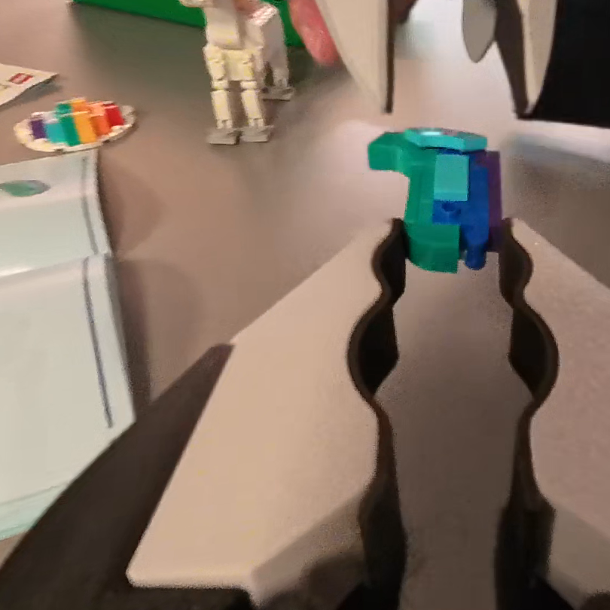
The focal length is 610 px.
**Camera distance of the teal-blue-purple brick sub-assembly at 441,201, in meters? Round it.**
0.14

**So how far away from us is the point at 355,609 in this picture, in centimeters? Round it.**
17

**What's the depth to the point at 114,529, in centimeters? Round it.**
8

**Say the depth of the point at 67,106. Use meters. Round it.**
0.42

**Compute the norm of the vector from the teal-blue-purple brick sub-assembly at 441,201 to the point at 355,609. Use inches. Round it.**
4

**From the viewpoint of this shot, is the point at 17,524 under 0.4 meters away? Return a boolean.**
true

